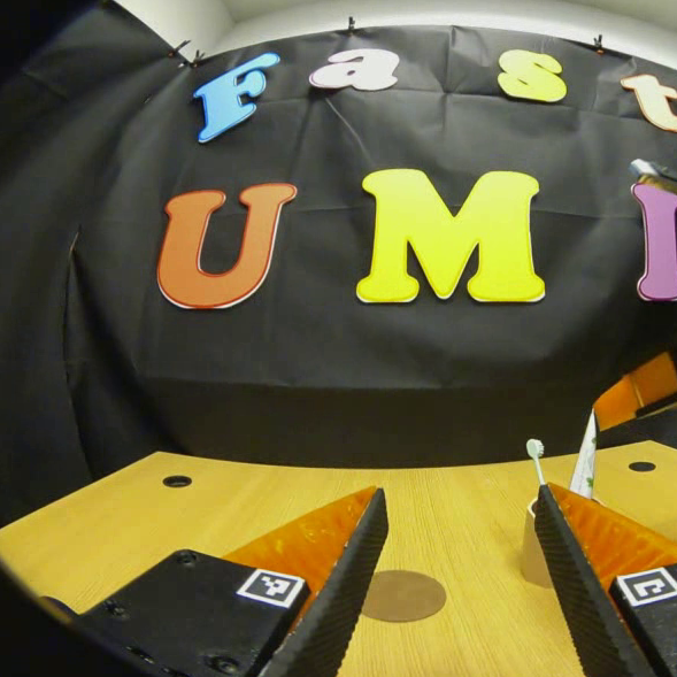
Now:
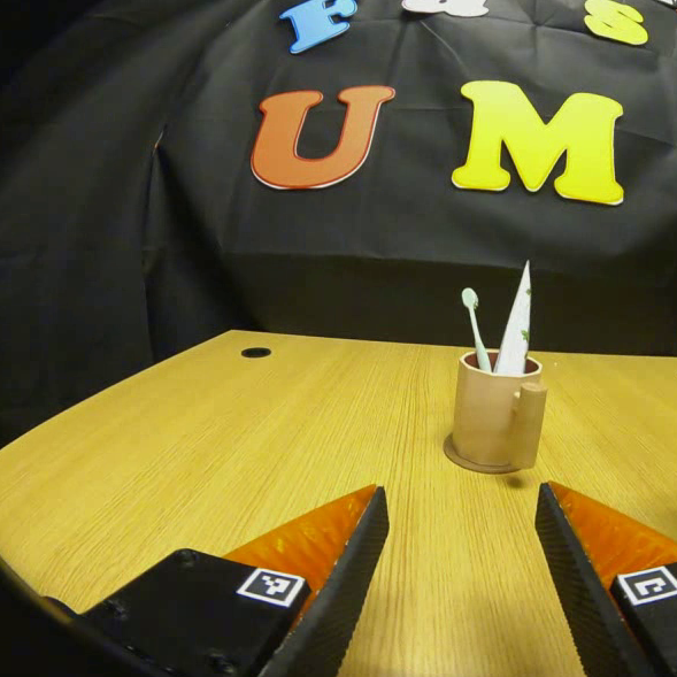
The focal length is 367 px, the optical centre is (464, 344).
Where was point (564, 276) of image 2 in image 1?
[488, 390]
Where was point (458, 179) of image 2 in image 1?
[363, 293]
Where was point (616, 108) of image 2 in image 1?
[531, 185]
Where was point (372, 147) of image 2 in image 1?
[274, 259]
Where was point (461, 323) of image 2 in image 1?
[382, 452]
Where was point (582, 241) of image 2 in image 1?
[503, 348]
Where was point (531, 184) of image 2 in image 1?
[442, 290]
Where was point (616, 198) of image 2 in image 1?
[537, 293]
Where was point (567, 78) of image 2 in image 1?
[477, 155]
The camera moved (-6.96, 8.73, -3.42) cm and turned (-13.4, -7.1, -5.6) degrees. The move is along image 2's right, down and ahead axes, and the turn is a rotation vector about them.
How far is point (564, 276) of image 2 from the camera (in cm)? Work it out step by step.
In image 1: (488, 390)
Lens distortion: too large to triangulate
Depth: about 65.5 cm
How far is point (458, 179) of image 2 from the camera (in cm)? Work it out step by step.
In image 1: (363, 293)
Lens distortion: too large to triangulate
Depth: about 60.3 cm
